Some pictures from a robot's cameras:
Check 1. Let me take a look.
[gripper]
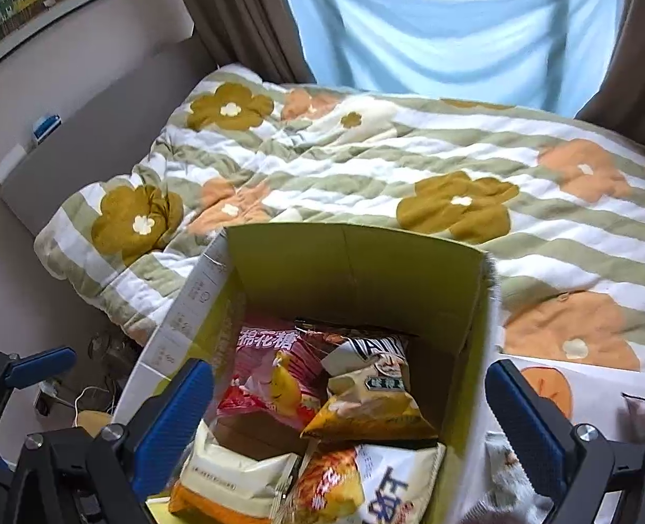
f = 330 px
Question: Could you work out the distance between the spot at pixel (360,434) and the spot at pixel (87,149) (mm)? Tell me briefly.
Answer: Approximately 1174 millimeters.

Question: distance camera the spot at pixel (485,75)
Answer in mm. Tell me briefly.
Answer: Close to 1000 millimeters.

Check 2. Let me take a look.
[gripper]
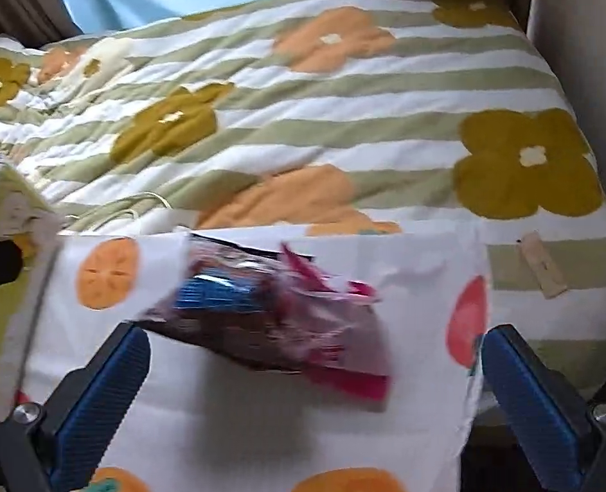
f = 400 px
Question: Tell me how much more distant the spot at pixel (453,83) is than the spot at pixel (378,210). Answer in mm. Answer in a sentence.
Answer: Depth difference is 106 millimeters.

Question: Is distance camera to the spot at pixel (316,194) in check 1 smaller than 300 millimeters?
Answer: no

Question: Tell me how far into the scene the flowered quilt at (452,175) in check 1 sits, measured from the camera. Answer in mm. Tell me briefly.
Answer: About 719 millimeters.

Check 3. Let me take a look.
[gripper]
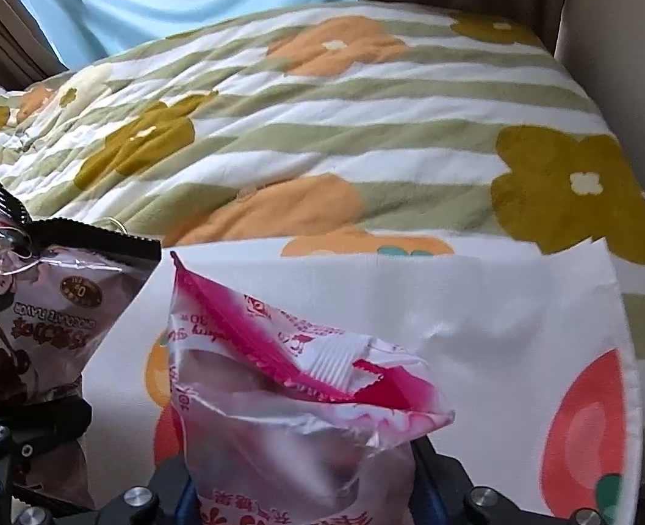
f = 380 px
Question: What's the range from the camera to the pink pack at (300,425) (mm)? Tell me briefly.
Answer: Depth: 80 millimeters.

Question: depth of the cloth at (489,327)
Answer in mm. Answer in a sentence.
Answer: The cloth at (489,327) sits about 152 millimeters away.

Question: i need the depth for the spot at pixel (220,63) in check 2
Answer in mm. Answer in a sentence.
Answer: I'd estimate 865 millimeters.

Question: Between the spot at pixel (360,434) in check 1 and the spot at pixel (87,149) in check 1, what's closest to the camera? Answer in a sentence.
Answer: The spot at pixel (360,434) in check 1 is closer to the camera.

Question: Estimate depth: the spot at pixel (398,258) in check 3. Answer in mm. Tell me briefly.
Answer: Estimated at 177 millimeters.

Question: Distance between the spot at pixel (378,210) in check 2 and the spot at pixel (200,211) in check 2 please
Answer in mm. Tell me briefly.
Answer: 288 millimeters or so.

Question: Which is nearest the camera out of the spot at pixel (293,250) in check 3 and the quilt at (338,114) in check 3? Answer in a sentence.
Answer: I'd say the spot at pixel (293,250) in check 3.

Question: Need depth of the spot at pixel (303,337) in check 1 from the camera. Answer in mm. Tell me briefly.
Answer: Around 264 millimeters.

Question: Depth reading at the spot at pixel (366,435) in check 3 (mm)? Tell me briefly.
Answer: Depth: 78 millimeters.

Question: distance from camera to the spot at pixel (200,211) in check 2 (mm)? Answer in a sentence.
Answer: It's 638 millimeters away.

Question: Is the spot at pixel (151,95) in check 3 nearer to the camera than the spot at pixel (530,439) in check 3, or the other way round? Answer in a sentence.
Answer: The spot at pixel (530,439) in check 3 sits closer.

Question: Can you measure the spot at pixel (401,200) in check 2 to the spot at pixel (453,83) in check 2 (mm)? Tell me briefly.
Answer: About 309 millimeters.

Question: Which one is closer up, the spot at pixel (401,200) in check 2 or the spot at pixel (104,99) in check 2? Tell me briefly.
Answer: The spot at pixel (401,200) in check 2, it seems.

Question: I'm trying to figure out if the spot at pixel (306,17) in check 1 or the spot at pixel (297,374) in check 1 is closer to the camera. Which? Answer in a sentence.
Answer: That would be the spot at pixel (297,374) in check 1.

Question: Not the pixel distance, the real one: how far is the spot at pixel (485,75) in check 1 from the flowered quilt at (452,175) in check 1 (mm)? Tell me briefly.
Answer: 676 millimeters or so.

